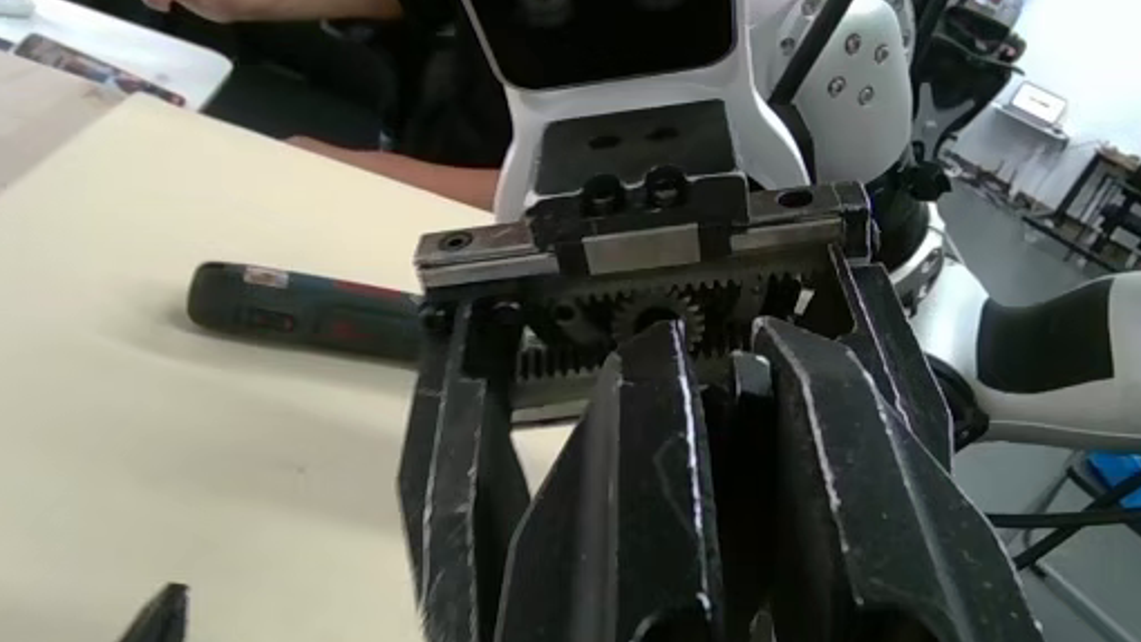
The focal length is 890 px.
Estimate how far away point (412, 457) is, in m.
0.119
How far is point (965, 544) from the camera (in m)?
0.063
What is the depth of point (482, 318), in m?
0.140
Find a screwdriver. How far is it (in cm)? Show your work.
Location: (303, 312)
Edges: (298, 345), (310, 275)
Size in the image = √((310 − 298)² + (345 − 275)²) = 71 px
Real size ≈ 3.5 cm
Distance from the camera = focal length × real size / size in the image = 890 × 3.5 / 71 = 43.9 cm
